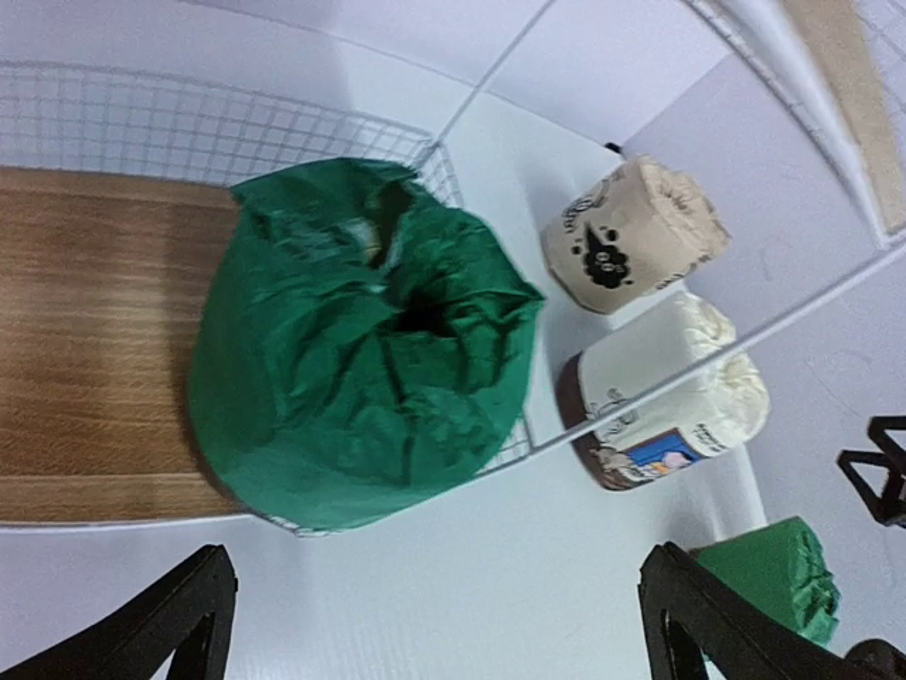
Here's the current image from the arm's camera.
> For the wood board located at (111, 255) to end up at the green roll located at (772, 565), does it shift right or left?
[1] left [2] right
2
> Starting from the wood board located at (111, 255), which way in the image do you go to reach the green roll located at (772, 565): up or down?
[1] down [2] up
1
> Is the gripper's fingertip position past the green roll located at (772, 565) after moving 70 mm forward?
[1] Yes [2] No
2
